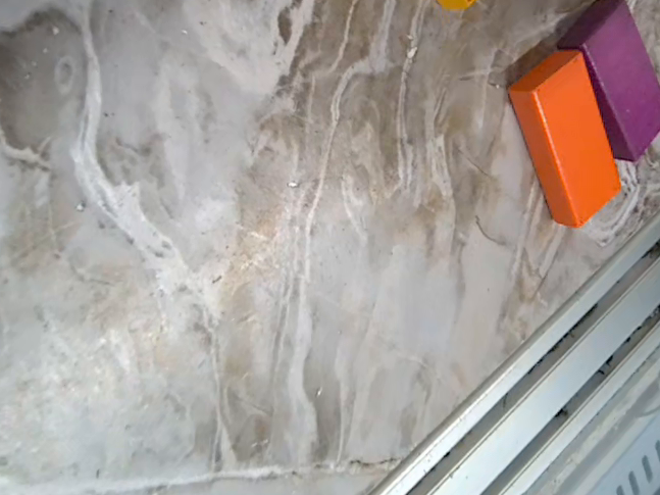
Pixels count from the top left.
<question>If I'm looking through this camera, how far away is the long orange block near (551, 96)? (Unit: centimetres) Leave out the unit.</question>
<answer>26.0</answer>
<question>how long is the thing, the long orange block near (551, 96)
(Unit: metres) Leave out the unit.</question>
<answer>0.063</answer>
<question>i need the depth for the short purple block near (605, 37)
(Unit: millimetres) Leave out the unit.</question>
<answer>270</answer>
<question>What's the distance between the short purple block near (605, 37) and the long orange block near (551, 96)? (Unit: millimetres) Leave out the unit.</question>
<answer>35</answer>
